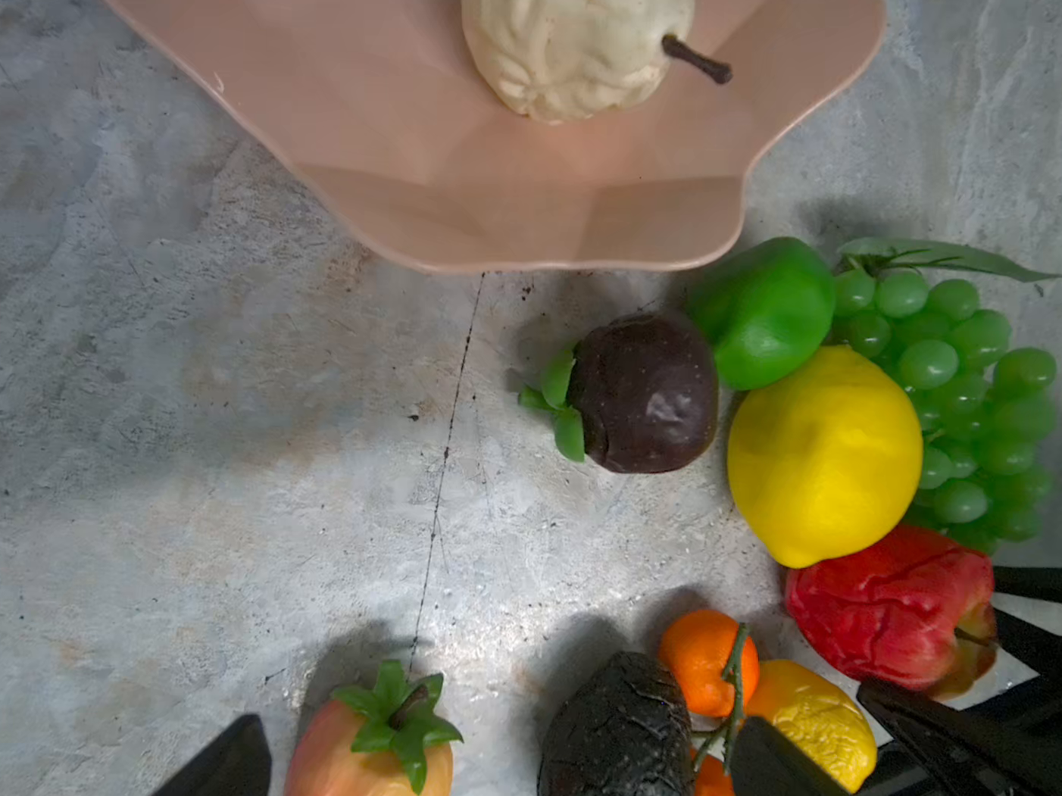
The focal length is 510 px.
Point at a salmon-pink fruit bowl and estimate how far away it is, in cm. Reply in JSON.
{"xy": [335, 63], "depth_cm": 17.6}
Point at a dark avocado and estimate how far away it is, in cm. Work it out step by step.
Position in the image: (618, 776)
Edge pixels: (541, 760), (693, 778)
Size in the image = √((693 − 541)² + (778 − 760)²) = 153 px
Actual size ≈ 5.8 cm
Depth = focal length × actual size ÷ size in the image = 510 × 5.8 ÷ 153 = 19.3 cm
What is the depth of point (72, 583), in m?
0.18
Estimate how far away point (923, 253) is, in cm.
22.5
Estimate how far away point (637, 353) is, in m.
0.17
